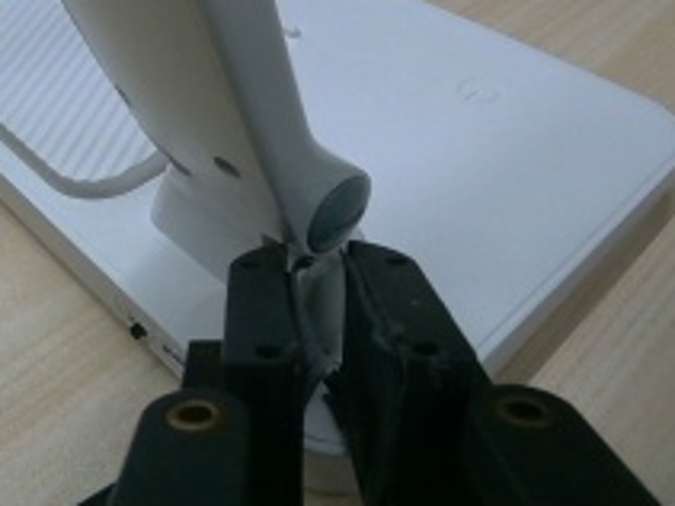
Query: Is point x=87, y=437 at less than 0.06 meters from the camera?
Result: No.
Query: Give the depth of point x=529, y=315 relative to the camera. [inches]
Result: Depth: 4.9 inches.
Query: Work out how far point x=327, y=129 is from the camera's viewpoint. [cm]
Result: That's 15.6 centimeters.
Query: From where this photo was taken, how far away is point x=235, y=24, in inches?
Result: Its depth is about 2.6 inches.
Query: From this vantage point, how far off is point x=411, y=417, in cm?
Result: Its depth is about 7.7 centimeters.
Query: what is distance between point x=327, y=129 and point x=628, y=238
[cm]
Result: My estimate is 7.0 centimeters.
